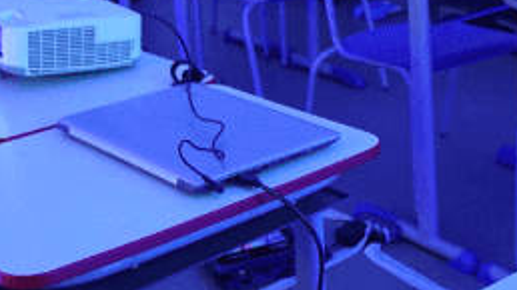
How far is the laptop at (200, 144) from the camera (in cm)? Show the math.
Endpoints: (63, 121), (337, 136)
True size ≈ 37.8 cm
Size in pixels = √((337 − 63)² + (136 − 121)²) = 274 px
Focal length ≈ 1080 px
Depth = focal length × true size ÷ size in pixels = 1080 × 37.8 ÷ 274 = 149.0 cm
